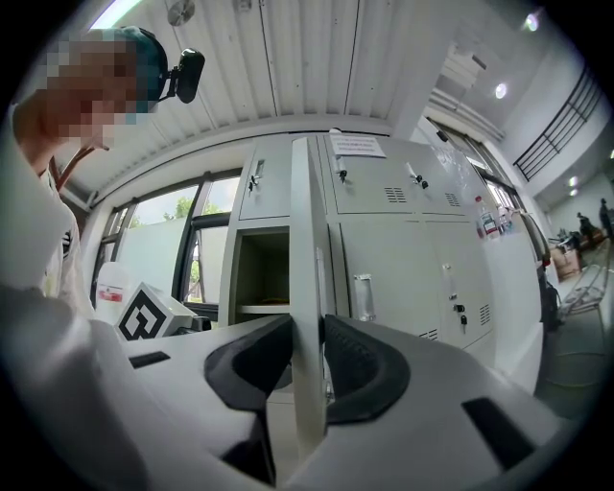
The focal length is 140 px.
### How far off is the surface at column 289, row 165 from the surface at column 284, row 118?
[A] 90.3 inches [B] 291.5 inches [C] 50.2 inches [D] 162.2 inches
[C]

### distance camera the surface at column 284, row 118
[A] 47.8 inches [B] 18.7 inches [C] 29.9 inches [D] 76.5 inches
[A]

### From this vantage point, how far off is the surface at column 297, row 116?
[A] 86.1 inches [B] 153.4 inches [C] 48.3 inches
[C]

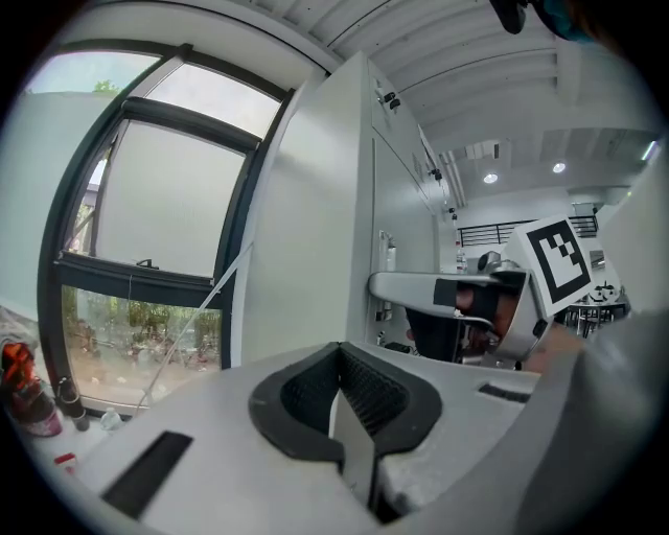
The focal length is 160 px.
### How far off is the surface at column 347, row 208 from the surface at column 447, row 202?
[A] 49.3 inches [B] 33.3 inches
[B]

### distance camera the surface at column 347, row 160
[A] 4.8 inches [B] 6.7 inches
[B]

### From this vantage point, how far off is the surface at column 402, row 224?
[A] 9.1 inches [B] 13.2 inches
[A]

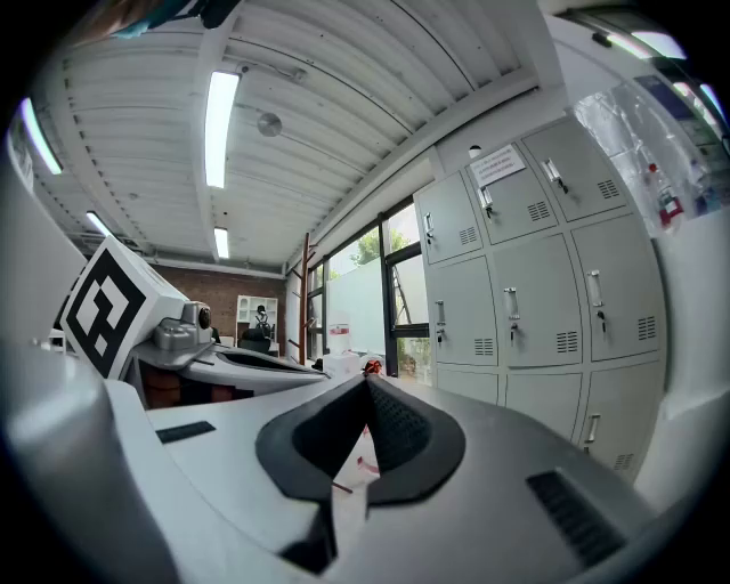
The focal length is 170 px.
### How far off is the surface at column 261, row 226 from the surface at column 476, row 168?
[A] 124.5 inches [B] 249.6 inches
[A]

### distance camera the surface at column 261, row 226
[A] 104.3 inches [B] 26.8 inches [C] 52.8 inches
[A]

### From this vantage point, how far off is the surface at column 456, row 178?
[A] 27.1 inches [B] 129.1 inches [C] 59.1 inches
[A]

